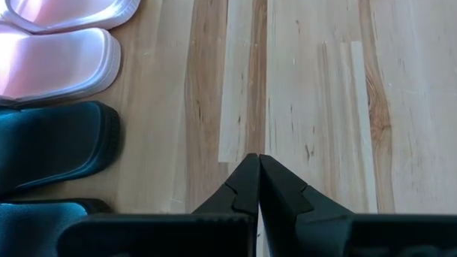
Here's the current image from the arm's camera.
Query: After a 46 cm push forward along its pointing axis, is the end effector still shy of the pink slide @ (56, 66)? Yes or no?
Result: no
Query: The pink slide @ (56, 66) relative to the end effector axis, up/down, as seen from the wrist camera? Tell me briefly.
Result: Move 2.2 cm up.
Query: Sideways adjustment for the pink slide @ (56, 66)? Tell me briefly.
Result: It's 23.0 cm left.
